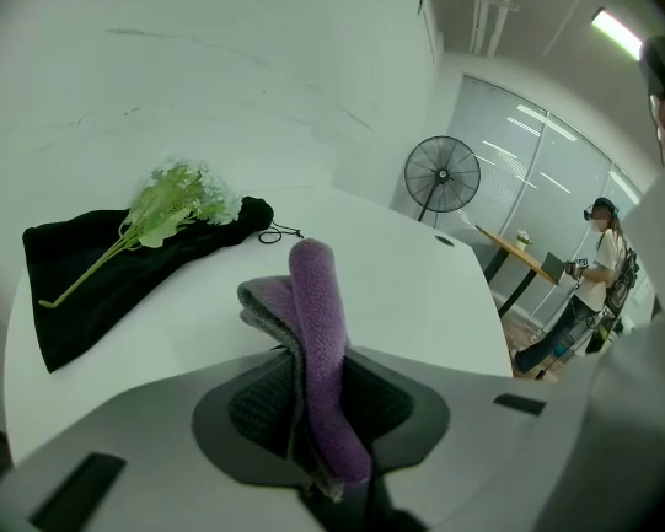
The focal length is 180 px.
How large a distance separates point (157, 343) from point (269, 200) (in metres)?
0.385

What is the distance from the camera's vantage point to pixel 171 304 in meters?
0.131

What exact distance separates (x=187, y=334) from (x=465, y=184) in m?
2.214

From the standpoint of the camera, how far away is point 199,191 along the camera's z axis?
0.190 metres

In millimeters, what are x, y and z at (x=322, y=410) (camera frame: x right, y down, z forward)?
(-4, 75, 83)

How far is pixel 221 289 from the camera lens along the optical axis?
0.544 feet

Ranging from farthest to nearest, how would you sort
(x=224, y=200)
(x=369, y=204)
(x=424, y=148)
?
(x=424, y=148) → (x=369, y=204) → (x=224, y=200)

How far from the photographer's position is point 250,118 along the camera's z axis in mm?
322

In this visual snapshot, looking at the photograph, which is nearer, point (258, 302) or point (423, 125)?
point (258, 302)

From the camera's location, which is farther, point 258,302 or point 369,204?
point 369,204

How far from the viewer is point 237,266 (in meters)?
0.201

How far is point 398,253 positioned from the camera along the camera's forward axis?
35.2 cm

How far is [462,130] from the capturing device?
160.2 centimetres

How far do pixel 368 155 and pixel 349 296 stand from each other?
979mm

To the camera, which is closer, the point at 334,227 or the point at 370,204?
the point at 334,227

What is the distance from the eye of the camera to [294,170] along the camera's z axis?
532mm

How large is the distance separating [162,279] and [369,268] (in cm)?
25.7

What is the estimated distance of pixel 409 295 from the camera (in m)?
0.246

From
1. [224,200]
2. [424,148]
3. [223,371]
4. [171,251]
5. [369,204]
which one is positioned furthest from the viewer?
[424,148]

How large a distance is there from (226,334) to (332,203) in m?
0.476

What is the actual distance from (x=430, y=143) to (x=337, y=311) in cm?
218.7

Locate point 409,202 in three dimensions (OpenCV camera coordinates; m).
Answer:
(0.911, -0.738, 2.040)

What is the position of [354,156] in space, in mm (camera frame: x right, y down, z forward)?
(114, -525, 815)
